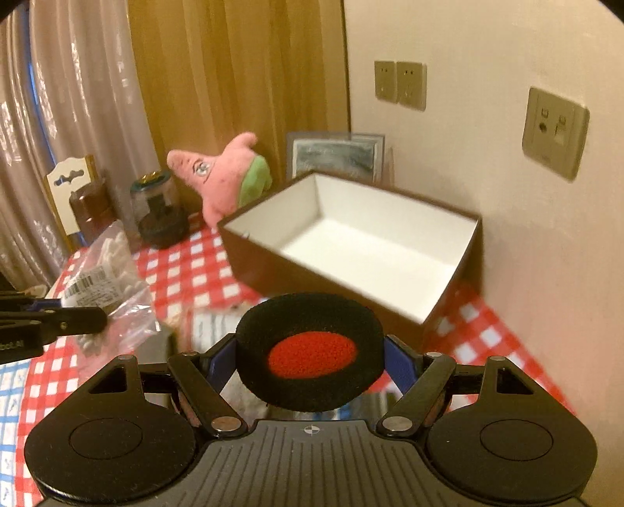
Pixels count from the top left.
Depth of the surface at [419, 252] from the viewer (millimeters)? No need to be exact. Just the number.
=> 505
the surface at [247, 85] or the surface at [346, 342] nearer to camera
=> surface at [346, 342]
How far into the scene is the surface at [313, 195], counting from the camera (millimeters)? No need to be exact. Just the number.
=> 588
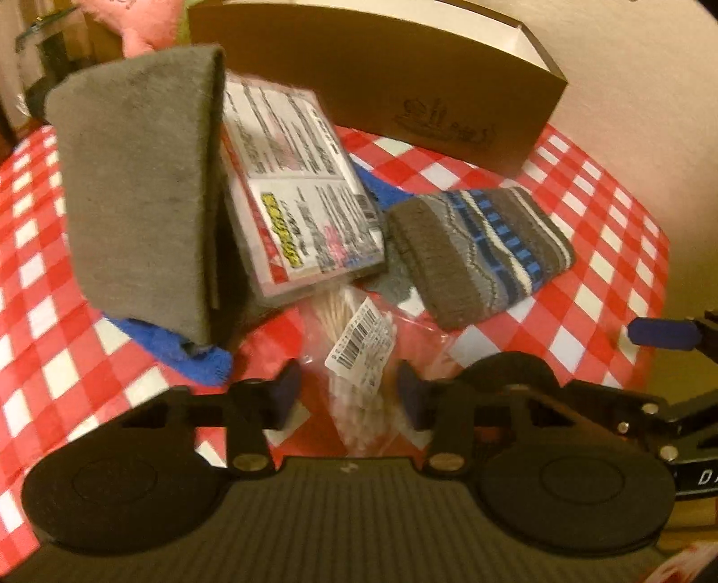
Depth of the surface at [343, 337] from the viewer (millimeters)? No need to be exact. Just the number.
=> 150
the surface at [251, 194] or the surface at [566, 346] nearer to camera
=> surface at [251, 194]
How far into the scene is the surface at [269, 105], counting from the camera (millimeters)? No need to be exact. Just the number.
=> 176
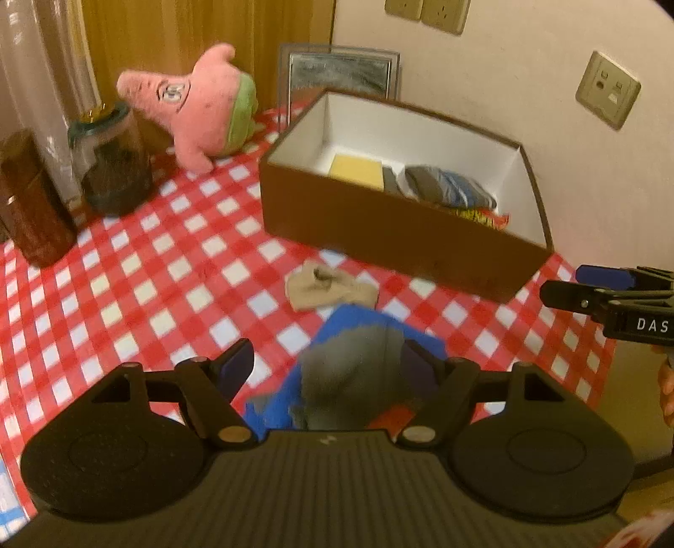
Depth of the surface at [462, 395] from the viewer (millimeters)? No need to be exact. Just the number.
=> 75
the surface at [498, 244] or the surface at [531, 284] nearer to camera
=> surface at [498, 244]
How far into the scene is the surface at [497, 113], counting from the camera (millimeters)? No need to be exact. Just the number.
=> 415
